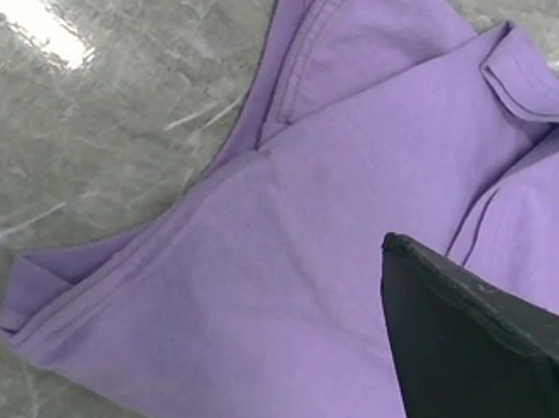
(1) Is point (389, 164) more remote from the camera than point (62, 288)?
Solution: yes
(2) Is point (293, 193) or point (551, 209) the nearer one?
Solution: point (293, 193)
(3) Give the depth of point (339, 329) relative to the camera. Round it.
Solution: 31 cm
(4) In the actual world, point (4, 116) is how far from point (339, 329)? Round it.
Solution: 17 cm
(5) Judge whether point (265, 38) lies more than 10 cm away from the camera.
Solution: yes
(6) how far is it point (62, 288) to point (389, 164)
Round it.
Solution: 15 cm
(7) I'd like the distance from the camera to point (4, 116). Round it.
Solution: 24 cm
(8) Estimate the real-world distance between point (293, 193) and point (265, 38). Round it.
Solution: 7 cm
